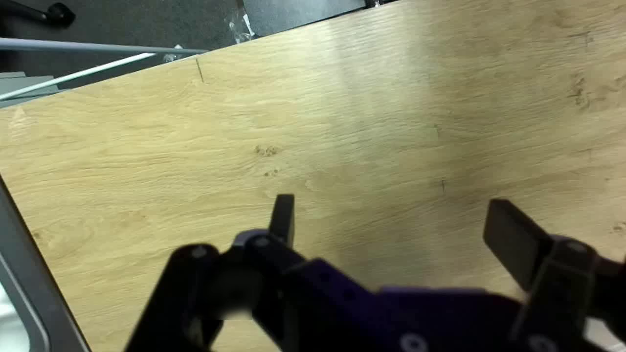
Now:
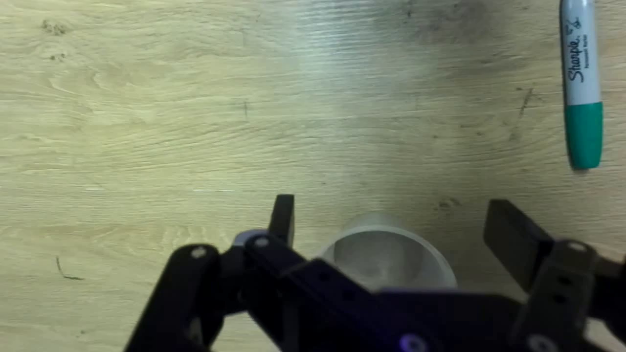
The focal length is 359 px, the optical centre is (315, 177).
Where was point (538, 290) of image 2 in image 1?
on the gripper
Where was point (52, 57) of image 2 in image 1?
[265, 174]
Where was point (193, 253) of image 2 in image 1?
on the gripper
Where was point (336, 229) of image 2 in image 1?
hidden
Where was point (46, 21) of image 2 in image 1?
[258, 147]
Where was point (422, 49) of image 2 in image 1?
[592, 116]
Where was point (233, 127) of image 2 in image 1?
[433, 201]
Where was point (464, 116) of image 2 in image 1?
out of view
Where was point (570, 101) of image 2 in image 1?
out of view
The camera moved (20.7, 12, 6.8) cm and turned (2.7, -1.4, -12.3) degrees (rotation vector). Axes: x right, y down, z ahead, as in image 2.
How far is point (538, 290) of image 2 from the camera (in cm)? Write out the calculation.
In image 1: it moves with the camera, so can't triangulate
Depth: about 8.9 cm
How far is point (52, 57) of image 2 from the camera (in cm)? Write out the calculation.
In image 1: (265, 174)
Lens distortion: small
Without the rotation = (265, 174) rotated by (-2.7, 1.4, 12.3) degrees = (274, 181)
Disparity in x = 274 - 52 = 222 px
Pixels from centre = 274 - 315 = -41 px
Depth = (focal length * move right - pixels from centre * move ahead) / disparity = (359 * 20.7 - (-41) * 6.8) / 222 = (7431.3 - (-278.8)) / 222 = 7710.1 / 222 = 34.7 cm
